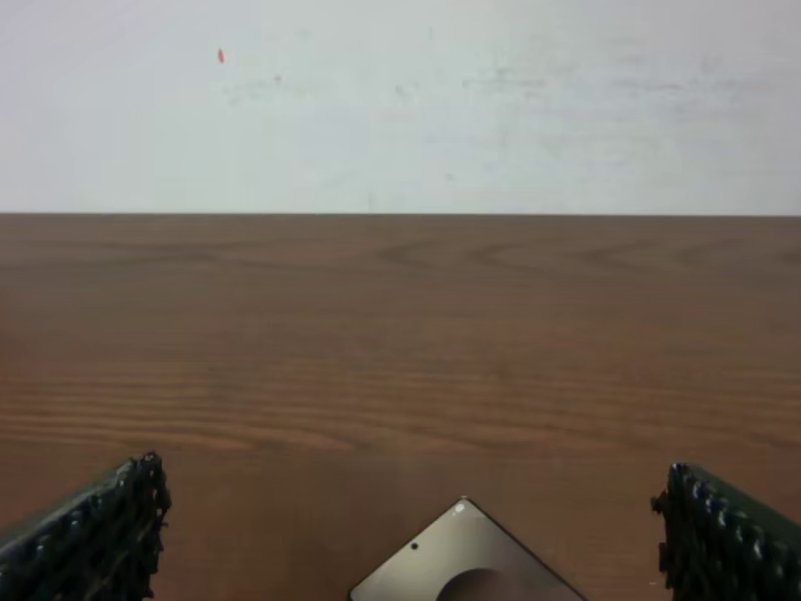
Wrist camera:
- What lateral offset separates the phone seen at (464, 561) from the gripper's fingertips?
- Right by 1.8 cm
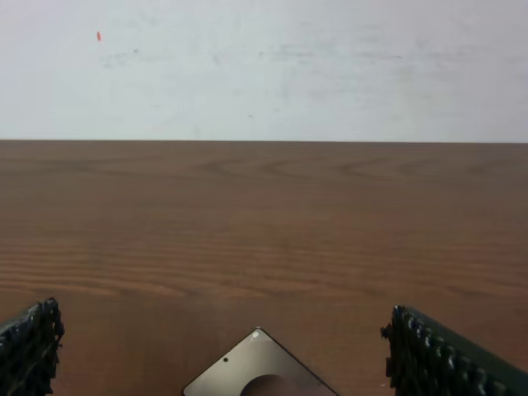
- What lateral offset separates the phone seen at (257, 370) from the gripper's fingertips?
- Right by 1.8 cm
